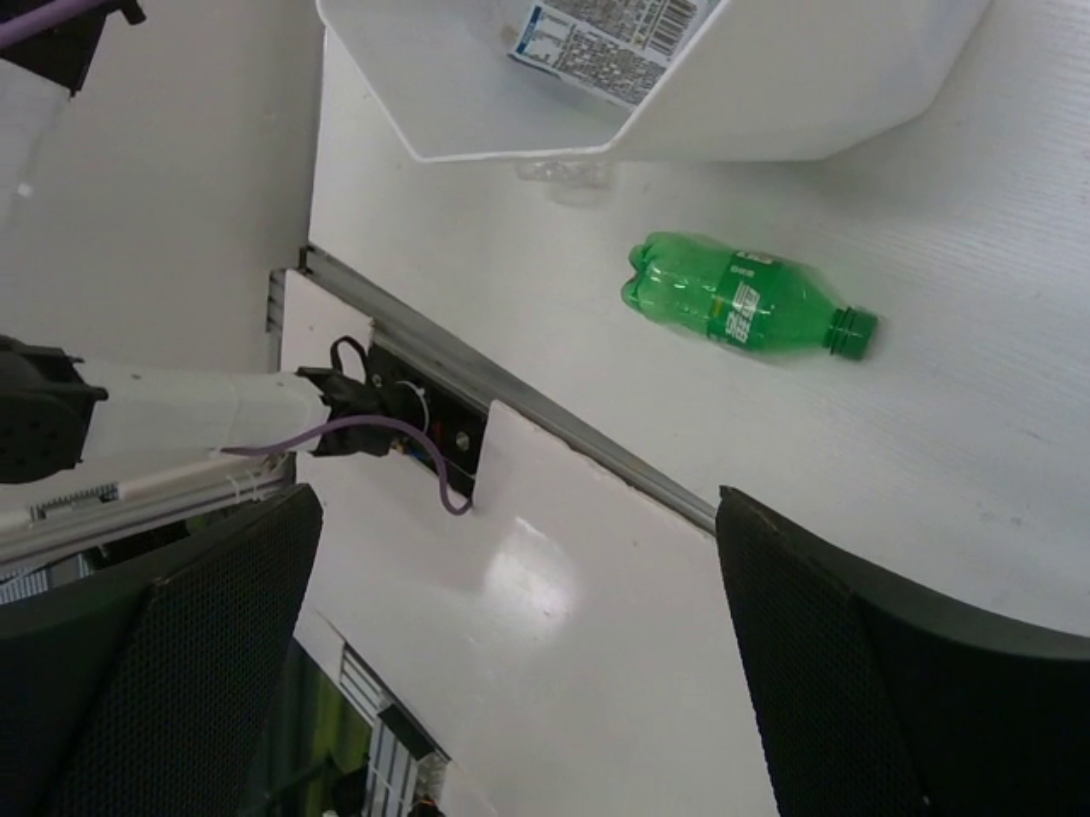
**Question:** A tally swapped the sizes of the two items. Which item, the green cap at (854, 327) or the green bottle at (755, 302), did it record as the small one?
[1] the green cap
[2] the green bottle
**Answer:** 2

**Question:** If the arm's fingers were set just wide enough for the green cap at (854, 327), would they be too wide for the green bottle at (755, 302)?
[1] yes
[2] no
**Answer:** 2

